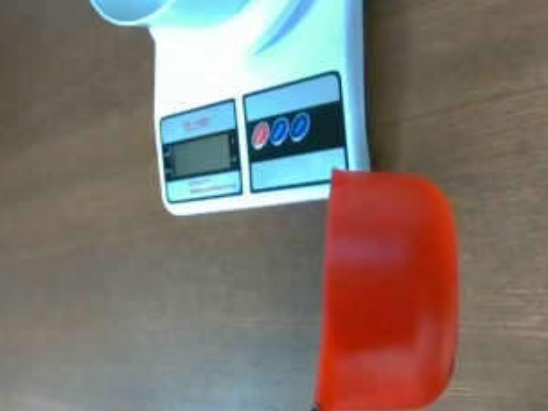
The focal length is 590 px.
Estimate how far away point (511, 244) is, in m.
0.26
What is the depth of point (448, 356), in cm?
10.1
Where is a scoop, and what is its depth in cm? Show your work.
Location: (388, 352)
Opposite edges: (383, 410), (399, 175)
Size in the image = sqrt((399 - 383)^2 + (410 - 175)^2) = 236 px
True size: about 4.2 cm
Depth = focal length * true size / size in the image = 590 * 4.2 / 236 = 10.5 cm
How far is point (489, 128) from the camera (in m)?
0.27
